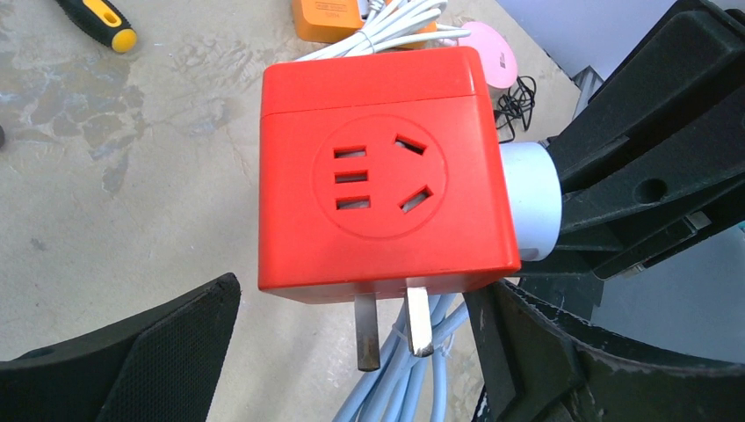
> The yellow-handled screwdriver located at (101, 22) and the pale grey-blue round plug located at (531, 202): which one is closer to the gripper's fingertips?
pale grey-blue round plug
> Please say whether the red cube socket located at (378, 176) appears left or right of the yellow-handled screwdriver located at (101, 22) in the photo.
right
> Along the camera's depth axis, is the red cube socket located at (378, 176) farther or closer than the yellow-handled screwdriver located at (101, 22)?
closer
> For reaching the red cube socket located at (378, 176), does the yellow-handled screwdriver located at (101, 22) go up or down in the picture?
down
